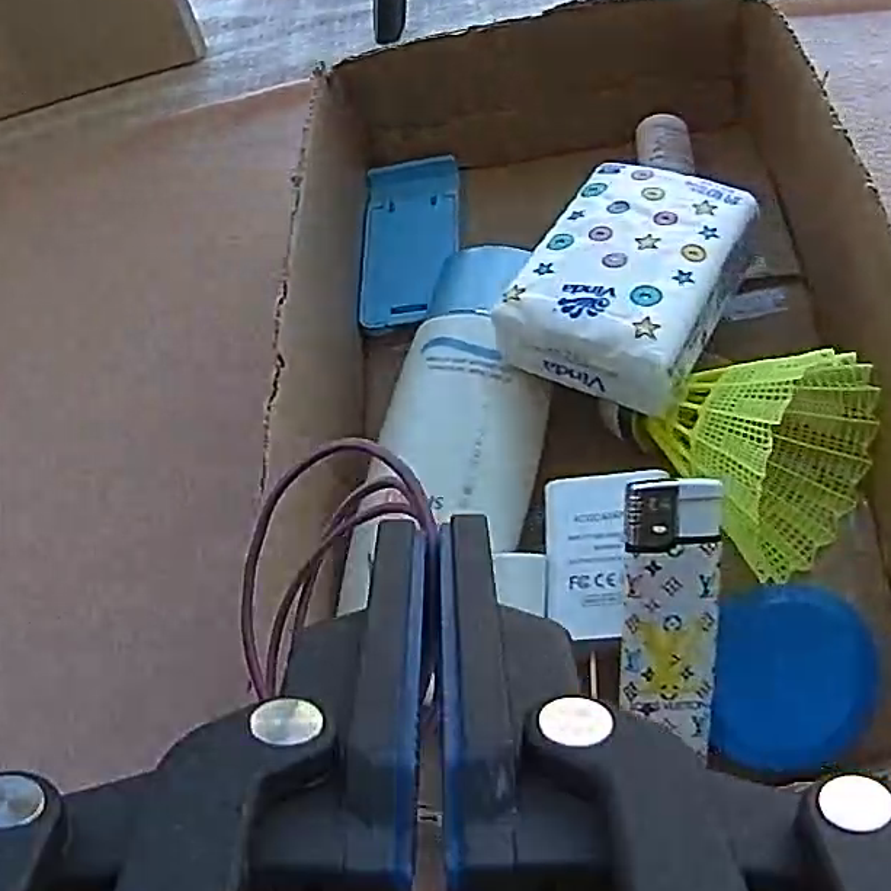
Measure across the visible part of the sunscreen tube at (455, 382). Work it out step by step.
Actual size ≈ 4.5 cm
Opposite edges: (404, 365), (546, 414)
Apparent size = √((546 − 404)² + (414 − 365)²) = 150 px
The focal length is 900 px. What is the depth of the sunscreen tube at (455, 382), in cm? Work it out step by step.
Depth = focal length × actual size / apparent size = 900 × 4.5 / 150 = 27.0 cm
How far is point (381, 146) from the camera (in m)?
0.355
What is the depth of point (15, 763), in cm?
25.6
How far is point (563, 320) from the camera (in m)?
0.238
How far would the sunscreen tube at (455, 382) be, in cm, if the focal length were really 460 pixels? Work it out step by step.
Depth = focal length × actual size / apparent size = 460 × 4.5 / 150 = 13.8 cm
